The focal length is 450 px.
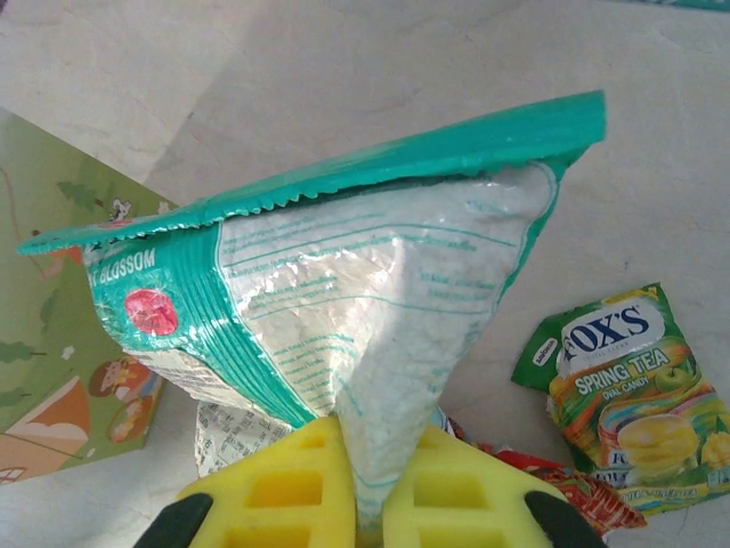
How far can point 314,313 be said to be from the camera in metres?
0.076

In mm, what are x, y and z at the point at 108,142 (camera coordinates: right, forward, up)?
(-267, 473, 142)

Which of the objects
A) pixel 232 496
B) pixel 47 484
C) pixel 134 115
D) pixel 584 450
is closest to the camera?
pixel 232 496

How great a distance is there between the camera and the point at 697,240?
34.4 cm

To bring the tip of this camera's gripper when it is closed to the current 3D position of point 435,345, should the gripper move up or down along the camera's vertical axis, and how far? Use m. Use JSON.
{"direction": "up", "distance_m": 0.025}

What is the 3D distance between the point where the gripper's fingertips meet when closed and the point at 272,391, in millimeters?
23

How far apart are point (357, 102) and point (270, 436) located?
0.372 meters

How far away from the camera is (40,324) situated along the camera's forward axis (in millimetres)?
250

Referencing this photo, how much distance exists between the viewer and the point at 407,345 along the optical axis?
2.55 inches

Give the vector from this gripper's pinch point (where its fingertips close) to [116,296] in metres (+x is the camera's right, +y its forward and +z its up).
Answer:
(-0.059, 0.012, 0.030)

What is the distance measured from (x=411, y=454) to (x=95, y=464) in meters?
0.432

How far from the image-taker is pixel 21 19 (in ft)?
1.769

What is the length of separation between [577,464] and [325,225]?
0.303 metres

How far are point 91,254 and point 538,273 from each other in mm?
327

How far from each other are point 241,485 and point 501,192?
0.057 meters

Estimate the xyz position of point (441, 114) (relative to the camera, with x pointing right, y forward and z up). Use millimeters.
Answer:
(75, 407, 146)

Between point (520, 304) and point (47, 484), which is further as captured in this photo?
point (47, 484)

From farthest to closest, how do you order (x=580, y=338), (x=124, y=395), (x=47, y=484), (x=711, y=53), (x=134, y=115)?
(x=134, y=115) > (x=47, y=484) > (x=711, y=53) > (x=124, y=395) > (x=580, y=338)

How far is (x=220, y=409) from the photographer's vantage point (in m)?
0.133

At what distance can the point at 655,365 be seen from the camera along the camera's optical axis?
300 mm

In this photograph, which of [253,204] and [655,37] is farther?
[655,37]

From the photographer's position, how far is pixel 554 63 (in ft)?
1.306

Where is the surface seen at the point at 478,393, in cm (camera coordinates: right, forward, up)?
(9.3, 34.9, -9.2)

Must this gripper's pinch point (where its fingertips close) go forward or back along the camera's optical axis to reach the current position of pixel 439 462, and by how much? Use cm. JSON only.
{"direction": "back", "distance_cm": 2.1}

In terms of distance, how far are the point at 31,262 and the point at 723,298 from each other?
0.458 m

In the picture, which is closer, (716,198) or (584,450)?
(584,450)

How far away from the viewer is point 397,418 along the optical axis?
0.066 meters
